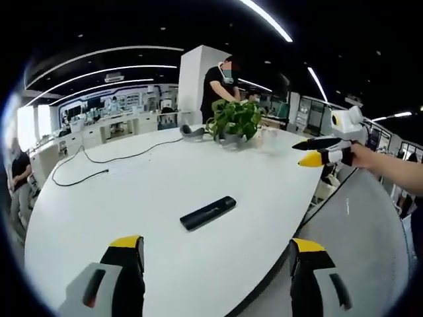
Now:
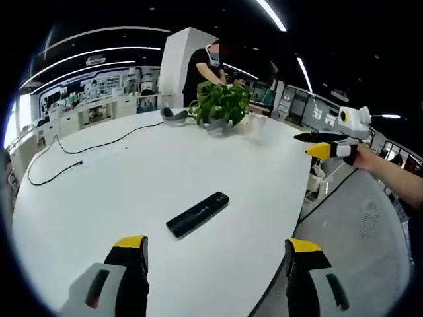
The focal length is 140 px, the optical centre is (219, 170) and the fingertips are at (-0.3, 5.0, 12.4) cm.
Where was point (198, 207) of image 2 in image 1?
[209, 208]
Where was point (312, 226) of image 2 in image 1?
[314, 226]
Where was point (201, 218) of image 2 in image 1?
[211, 216]
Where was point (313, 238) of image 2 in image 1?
[316, 237]
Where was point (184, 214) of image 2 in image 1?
[195, 212]
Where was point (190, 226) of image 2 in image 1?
[200, 221]
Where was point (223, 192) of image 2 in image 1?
[231, 196]
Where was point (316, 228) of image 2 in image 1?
[318, 228]
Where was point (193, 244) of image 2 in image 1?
[201, 237]
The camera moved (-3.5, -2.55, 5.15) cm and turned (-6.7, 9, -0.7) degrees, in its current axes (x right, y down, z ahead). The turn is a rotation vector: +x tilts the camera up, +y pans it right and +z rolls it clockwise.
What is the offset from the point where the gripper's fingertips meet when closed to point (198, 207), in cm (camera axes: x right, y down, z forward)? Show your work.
Same point in image 1: (209, 208)
Lens distortion: small
Without the rotation = (209, 208) rotated by (6.7, -9, 0.7) degrees = (187, 191)
Parallax in y = 191 - 207 = -16 px
Pixels from centre = 191 - 170 = 21 px
Depth = (focal length * move down - pixels from centre * move ahead) / parallax = (140 * (-2.55) - 21 * 5.15) / (-16) = (-357 - 108.15) / (-16) = -465.15 / (-16) = 29.1 cm
Right of the camera ≈ -4.3 cm
Down from the camera ≈ 8.0 cm
Offset = (right, down, depth) - fingertips = (-4.3, 8.0, 29.1) - (-0.3, 5.0, 12.4) = (-4.0, 3.0, 16.7) cm
Would closing now pinch that exact spot? no
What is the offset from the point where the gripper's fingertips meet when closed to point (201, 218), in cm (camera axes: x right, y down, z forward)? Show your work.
Same point in image 1: (211, 216)
Lens distortion: small
Without the rotation = (211, 216) rotated by (6.7, -9, 0.7) degrees = (189, 199)
Parallax in y = 199 - 218 = -19 px
Pixels from centre = 199 - 170 = 29 px
Depth = (focal length * move down - pixels from centre * move ahead) / parallax = (140 * (-2.55) - 29 * 5.15) / (-19) = (-357 - 149.35) / (-19) = -506.35 / (-19) = 26.7 cm
Right of the camera ≈ -3.4 cm
Down from the camera ≈ 9.5 cm
Offset = (right, down, depth) - fingertips = (-3.4, 9.5, 26.7) - (-0.3, 5.0, 12.4) = (-3.1, 4.5, 14.3) cm
Would closing now pinch that exact spot? no
